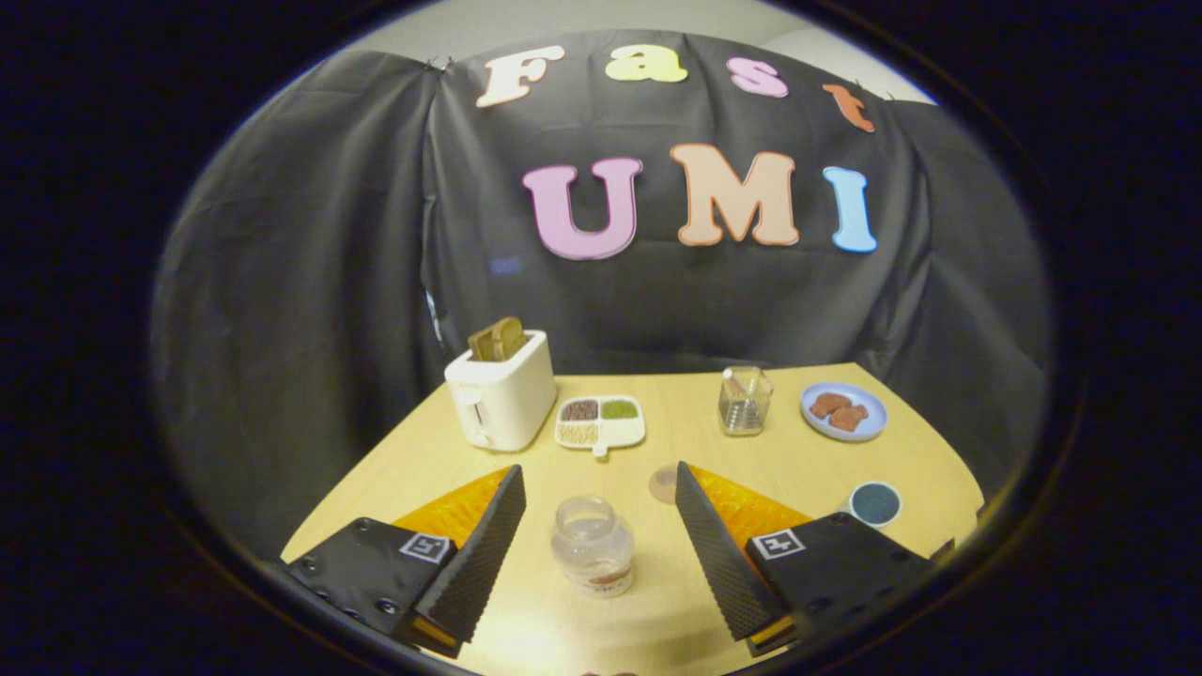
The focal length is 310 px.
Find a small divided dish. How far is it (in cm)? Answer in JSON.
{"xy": [598, 421], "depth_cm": 50.7}
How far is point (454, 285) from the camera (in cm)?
73.2
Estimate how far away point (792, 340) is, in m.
0.74
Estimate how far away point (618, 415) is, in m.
0.52
